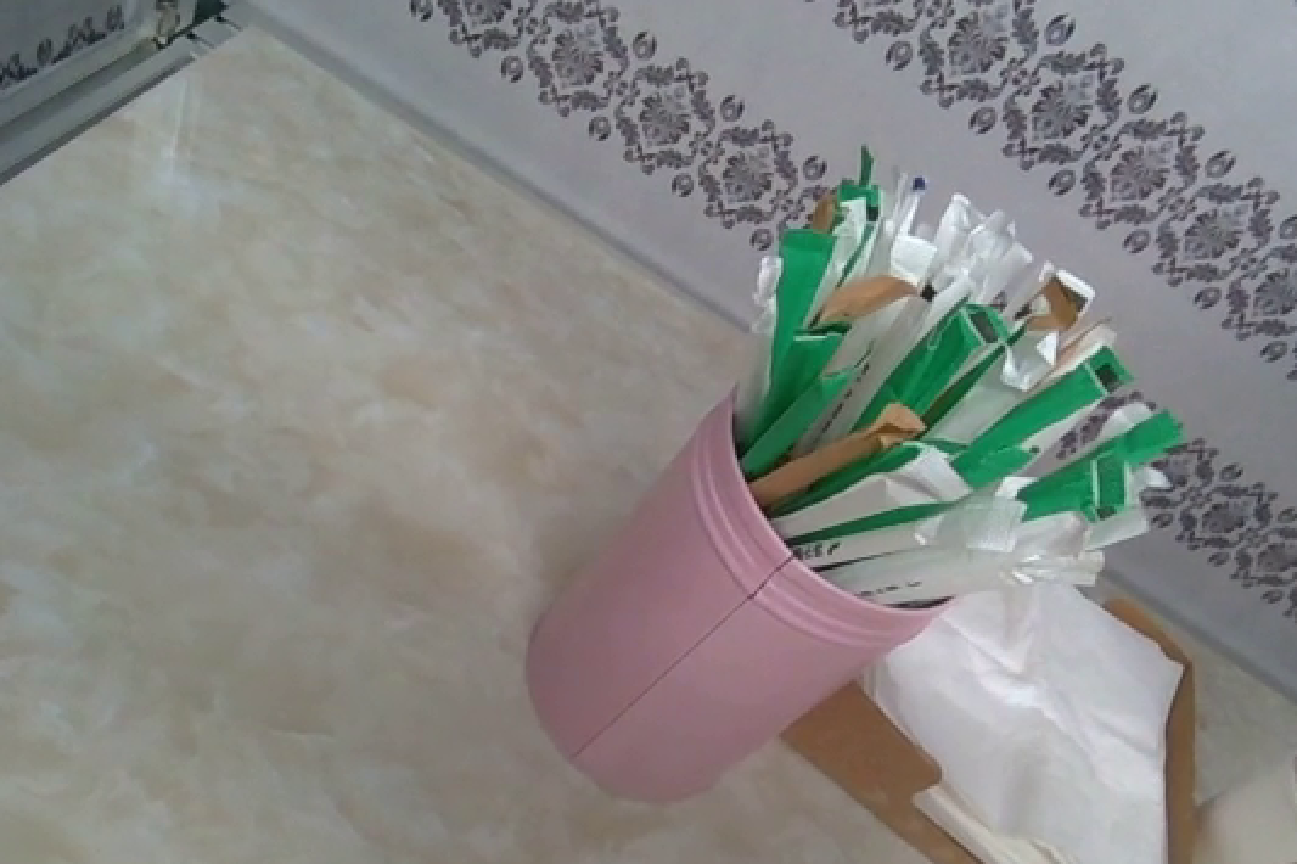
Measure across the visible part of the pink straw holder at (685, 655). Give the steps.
Real size ≈ 9.4 cm
Edges: (611, 539), (789, 725)
Size in pixels = √((789 - 611)² + (725 - 539)²) = 257 px
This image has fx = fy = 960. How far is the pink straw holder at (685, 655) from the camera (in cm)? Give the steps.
Distance from the camera = focal length · real size / size in pixels = 960 · 9.4 / 257 = 35.1 cm
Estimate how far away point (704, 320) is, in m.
0.601
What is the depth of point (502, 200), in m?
0.561
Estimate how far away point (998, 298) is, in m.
0.295
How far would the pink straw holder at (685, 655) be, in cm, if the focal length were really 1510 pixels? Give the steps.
Distance from the camera = focal length · real size / size in pixels = 1510 · 9.4 / 257 = 55.2 cm
